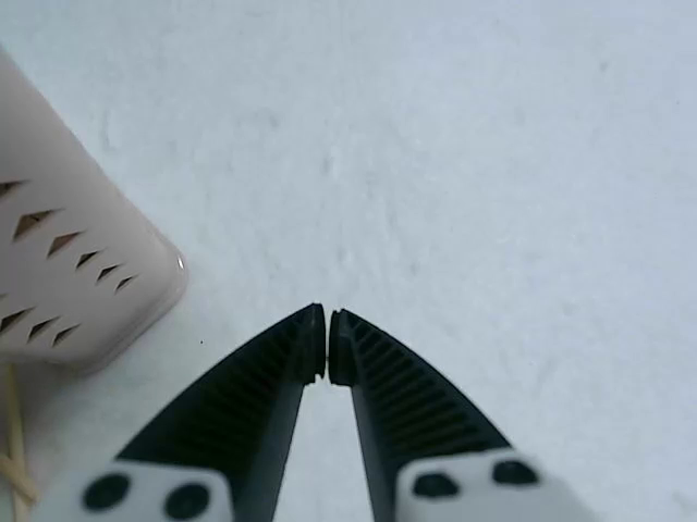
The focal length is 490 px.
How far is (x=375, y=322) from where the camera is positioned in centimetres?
23.2

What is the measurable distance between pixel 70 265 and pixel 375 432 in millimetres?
109

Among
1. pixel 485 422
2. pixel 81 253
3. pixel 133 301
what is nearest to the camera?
pixel 485 422

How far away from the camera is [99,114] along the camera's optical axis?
0.822 ft

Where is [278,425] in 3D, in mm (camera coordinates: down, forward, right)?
(33, 98, -16)

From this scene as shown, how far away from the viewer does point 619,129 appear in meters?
0.276

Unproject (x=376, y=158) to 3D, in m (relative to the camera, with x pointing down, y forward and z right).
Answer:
(-0.054, 0.257, 0.009)

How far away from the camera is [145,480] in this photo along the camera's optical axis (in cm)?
7.5

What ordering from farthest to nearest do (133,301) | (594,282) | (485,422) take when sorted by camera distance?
(594,282) > (133,301) > (485,422)

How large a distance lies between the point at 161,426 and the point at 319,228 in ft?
0.531

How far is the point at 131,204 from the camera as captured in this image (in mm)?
171

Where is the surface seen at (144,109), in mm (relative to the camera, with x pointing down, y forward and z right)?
(-78, 254, -110)

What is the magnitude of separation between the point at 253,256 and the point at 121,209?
0.273 feet

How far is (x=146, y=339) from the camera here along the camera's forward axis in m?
0.221

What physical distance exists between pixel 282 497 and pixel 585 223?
19.8 cm

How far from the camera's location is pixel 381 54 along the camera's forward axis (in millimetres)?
276

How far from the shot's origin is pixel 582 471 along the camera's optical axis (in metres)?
0.221

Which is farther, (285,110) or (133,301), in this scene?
(285,110)

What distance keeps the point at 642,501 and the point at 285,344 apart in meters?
0.197

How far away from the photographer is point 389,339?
0.404ft

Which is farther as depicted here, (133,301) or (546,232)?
(546,232)

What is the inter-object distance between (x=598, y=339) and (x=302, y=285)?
146 millimetres
